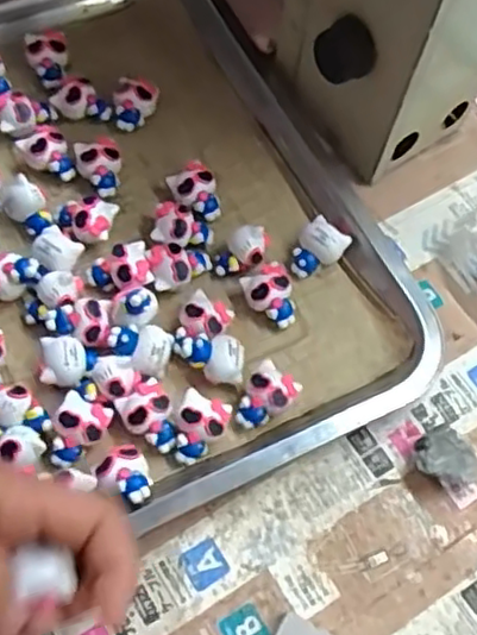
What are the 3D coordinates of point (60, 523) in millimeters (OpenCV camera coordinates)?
(-65, 76, 269)

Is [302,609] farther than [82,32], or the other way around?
[82,32]

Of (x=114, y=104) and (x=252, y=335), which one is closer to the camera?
(x=252, y=335)

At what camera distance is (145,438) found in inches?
14.79

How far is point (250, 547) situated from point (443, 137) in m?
0.297

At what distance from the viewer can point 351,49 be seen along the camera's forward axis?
416 mm

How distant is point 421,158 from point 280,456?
232 millimetres

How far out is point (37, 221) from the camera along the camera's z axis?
434mm

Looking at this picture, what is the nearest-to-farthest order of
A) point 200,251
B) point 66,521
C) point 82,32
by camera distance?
point 66,521 < point 200,251 < point 82,32

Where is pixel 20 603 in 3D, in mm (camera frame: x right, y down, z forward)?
(-77, 102, 261)

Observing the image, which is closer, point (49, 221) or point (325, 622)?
point (325, 622)

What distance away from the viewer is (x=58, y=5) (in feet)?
1.709

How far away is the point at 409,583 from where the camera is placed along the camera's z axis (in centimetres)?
36.4

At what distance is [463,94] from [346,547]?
0.927 feet

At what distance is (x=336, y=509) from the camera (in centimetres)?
37.9

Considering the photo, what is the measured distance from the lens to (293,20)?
46.1 centimetres

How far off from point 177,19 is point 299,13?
12.5 centimetres

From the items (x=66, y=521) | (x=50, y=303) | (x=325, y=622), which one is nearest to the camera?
(x=66, y=521)

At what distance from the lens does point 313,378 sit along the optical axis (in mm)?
408

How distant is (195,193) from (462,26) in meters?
0.169

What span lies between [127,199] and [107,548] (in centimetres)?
24.7

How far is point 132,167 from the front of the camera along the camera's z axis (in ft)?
1.548

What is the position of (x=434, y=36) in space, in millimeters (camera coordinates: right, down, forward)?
(97, -139, 382)
